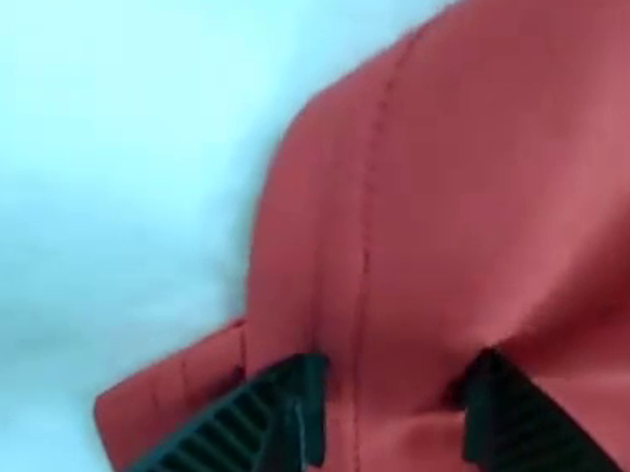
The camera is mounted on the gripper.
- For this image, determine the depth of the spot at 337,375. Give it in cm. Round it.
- Depth: 12 cm.
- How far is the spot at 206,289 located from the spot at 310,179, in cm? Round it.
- About 3 cm apart.
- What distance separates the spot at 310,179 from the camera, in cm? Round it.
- Maybe 11 cm.
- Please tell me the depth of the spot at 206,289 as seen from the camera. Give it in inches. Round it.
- 5 in.
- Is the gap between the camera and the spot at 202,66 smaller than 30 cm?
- yes
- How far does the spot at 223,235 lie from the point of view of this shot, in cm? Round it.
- I'd say 12 cm.
